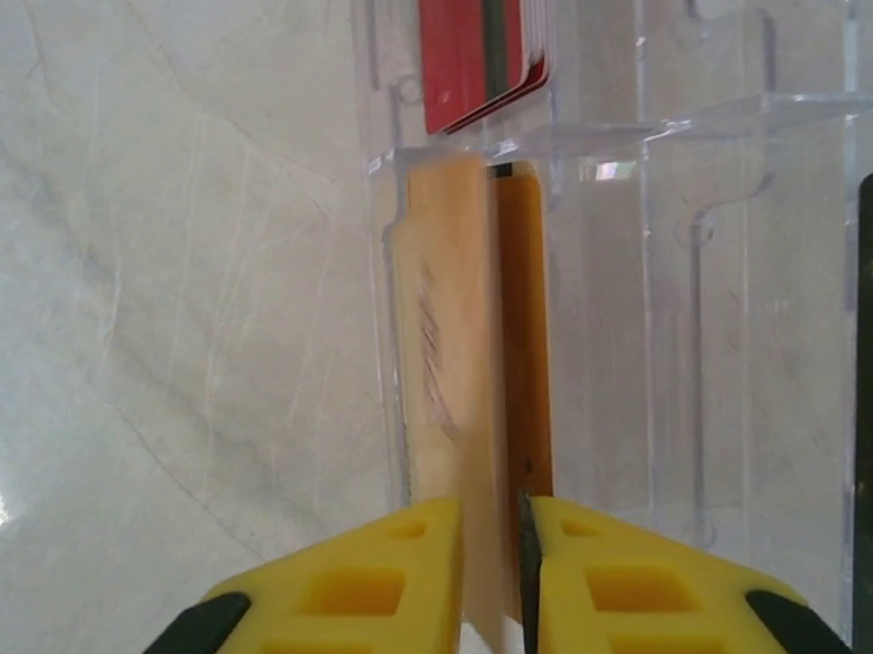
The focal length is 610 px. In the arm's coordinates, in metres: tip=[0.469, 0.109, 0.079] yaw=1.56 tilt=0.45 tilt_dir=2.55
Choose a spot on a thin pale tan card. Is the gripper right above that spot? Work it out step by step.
Thin pale tan card: at (447, 377)
Where the gripper would land: (488, 518)
Offset right in the picture ~ -0.004 m
Offset up in the picture ~ 0.020 m
Picture right, in the arm's axes = (cos(yaw), sin(yaw)) = (cos(1.56), sin(1.56)) = (0.011, 1.000)
Picture up, in the arm's axes = (-sin(yaw), cos(yaw)) = (-1.000, 0.011)
Move = offset right * picture right + offset up * picture up = -0.004 * (0.011, 1.000) + 0.020 * (-1.000, 0.011) = (-0.020, -0.004) m
New position = tip + move = (0.469, 0.109) + (-0.020, -0.004) = (0.449, 0.105) m
Distance to move = sqrt((-0.020)**2 + (-0.004)**2) = 0.02040 m
Lined up (within 0.02 m)? 0.02040 >= 0.02, so no
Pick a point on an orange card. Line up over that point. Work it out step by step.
Orange card: at (529, 329)
Where the gripper would land: (488, 518)
Offset right in the picture ~ 0.008 m
Offset up in the picture ~ 0.030 m
Picture right, in the arm's axes = (cos(yaw), sin(yaw)) = (cos(1.56), sin(1.56)) = (0.011, 1.000)
Picture up, in the arm's axes = (-sin(yaw), cos(yaw)) = (-1.000, 0.011)
Move = offset right * picture right + offset up * picture up = 0.008 * (0.011, 1.000) + 0.030 * (-1.000, 0.011) = (-0.030, 0.008) m
New position = tip + move = (0.469, 0.109) + (-0.030, 0.008) = (0.439, 0.117) m
Distance to move = sqrt((-0.030)**2 + 0.008**2) = 0.031 m
Lined up to begin with (within 0.02 m)? 0.031 >= 0.02, so no
